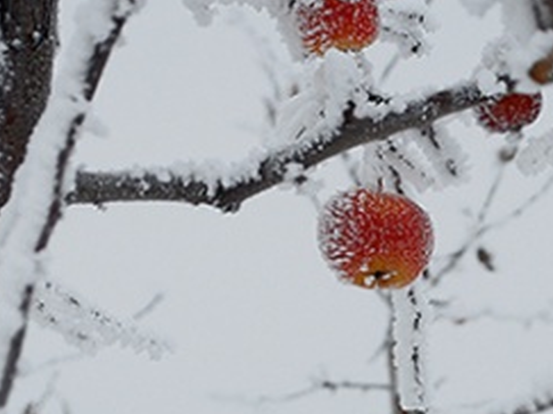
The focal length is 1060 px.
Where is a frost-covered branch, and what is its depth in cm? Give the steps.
Position in the image: (269, 162)
Edge pixels: (73, 203), (483, 98)
Span in pixels = √((483 - 73)² + (203 - 98)²) = 423 px
Actual span ≈ 15.8 cm
Distance = focal length · actual span / span in pixels = 1060 · 15.8 / 423 = 39.6 cm
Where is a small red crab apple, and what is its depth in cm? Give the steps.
Position in the image: (374, 237)
Edge pixels: (319, 221), (431, 255)
Span in pixels = √((431 - 319)² + (255 - 221)²) = 117 px
Actual span ≈ 5.5 cm
Distance = focal length · actual span / span in pixels = 1060 · 5.5 / 117 = 49.8 cm
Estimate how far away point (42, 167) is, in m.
0.26
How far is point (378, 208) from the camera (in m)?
0.49
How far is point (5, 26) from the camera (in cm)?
39.6
